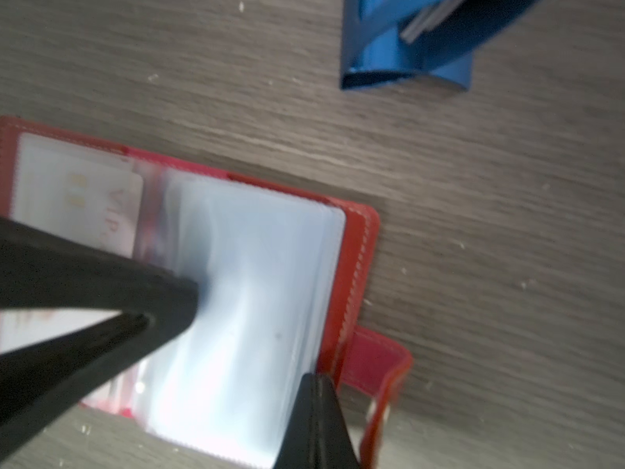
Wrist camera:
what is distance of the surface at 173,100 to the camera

0.103 meters

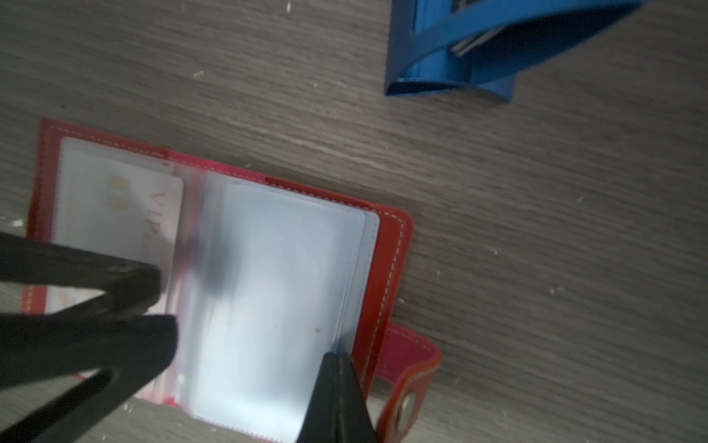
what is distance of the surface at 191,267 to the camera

0.098 meters

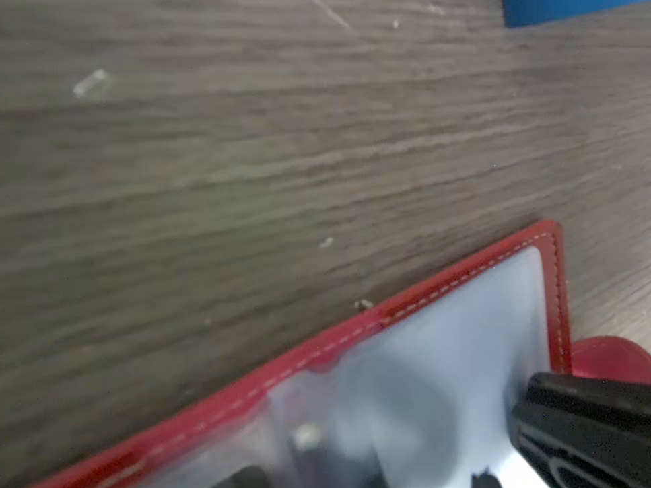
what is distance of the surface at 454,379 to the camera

0.097 meters

